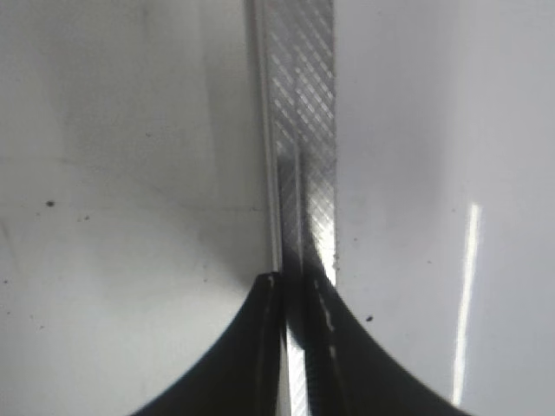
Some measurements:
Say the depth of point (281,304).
11.2 cm.
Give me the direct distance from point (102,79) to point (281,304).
7.1 cm.
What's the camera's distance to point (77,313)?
11.9 cm.
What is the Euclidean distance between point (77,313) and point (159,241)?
3.1 cm.
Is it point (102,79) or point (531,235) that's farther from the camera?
Point (531,235).
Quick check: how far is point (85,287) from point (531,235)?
13.1 cm.
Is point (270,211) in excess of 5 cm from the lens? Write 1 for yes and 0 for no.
1
